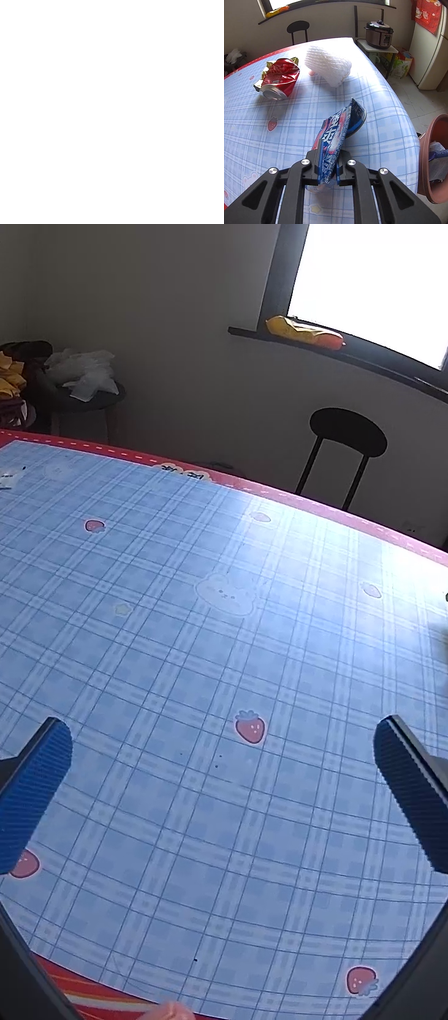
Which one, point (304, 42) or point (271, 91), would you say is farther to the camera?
point (304, 42)

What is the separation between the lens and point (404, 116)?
139mm

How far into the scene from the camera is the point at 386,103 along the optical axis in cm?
15.6

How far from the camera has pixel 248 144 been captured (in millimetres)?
167

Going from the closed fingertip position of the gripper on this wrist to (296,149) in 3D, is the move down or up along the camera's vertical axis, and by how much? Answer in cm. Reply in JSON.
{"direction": "down", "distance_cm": 2.2}

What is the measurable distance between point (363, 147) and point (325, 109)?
0.307 ft

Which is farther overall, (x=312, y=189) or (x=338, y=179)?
(x=312, y=189)

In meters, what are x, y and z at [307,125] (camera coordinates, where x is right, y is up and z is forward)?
(-0.050, -0.023, 0.181)

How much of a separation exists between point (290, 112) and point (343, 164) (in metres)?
0.159

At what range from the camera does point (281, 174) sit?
6.1cm

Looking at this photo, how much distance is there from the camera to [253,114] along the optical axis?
0.207 metres

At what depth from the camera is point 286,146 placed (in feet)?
0.536

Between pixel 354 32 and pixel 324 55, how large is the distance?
1.195m

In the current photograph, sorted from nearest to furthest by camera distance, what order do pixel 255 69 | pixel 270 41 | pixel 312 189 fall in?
pixel 312 189 → pixel 255 69 → pixel 270 41

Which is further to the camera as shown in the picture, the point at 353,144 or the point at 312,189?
the point at 353,144

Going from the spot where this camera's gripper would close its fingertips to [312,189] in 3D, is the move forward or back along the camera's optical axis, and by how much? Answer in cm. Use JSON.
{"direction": "back", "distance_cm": 2.9}

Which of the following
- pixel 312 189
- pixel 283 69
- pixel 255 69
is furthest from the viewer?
pixel 255 69

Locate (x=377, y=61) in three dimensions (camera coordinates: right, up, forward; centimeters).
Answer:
(52.4, 62.9, 115.3)

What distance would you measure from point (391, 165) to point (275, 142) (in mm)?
195

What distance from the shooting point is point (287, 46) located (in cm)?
99.6

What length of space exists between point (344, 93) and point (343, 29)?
1.184 metres

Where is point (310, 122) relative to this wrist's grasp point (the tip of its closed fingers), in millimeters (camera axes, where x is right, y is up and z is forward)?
(-35, 21, 55)

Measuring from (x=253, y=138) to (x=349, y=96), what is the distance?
224 millimetres

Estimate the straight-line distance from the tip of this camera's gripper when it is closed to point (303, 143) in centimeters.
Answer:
5.9

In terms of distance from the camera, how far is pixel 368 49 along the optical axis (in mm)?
847

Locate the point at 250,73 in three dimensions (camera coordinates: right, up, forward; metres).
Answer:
(-0.364, 0.172, 0.323)

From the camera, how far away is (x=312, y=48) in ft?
0.640
